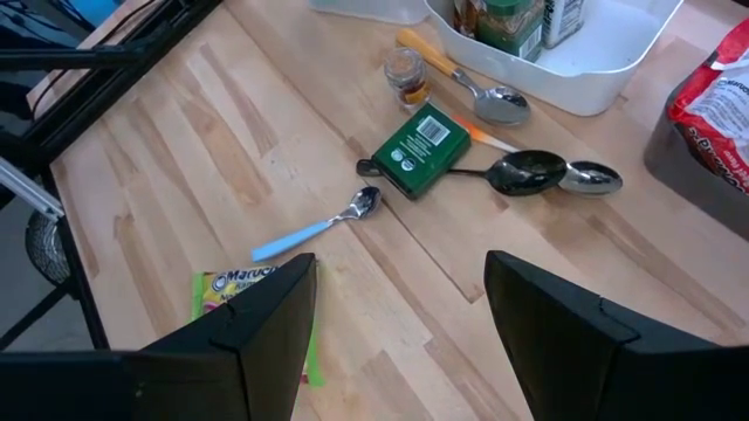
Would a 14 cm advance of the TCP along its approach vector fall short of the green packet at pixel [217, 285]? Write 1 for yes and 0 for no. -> 1
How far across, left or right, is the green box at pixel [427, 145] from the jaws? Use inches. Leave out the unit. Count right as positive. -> 1.6
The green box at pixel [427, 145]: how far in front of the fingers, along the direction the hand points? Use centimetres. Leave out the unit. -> 26.5
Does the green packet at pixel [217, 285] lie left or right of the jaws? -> left
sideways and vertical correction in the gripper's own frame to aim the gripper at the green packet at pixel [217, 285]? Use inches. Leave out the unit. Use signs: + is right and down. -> -6.7, 6.1
